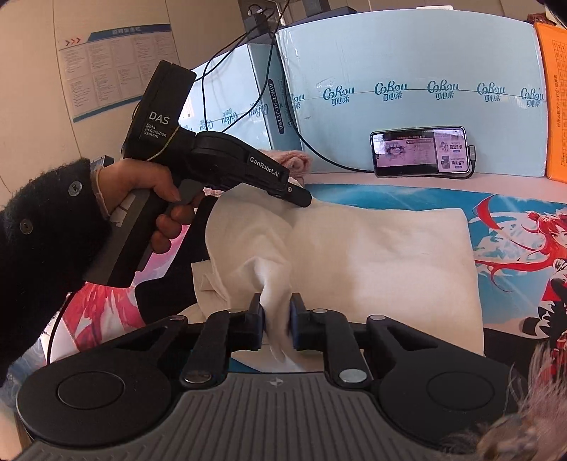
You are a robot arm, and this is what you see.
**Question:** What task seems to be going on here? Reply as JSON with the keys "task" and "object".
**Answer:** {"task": "handling or folding fabric with hand-held grippers", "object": "white cloth"}

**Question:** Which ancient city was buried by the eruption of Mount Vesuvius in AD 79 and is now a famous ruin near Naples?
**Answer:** The city was Pompeii.

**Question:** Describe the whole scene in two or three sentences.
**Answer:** A hand on the left holds a black gripper that is pinching a white cloth on a table with a colorful printed surface. Black jaws from another gripper are in the foreground. Behind the cloth are a phone with its screen on, pale blue packages with writing on them, and a wall with a printed sheet.

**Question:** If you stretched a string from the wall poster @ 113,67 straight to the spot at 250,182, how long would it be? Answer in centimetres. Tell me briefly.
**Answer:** About 236.7 cm, straight-line.

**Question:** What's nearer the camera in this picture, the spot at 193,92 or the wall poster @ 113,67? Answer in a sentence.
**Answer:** It's the spot at 193,92.

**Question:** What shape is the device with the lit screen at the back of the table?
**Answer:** It is a rectangle with rounded corners.

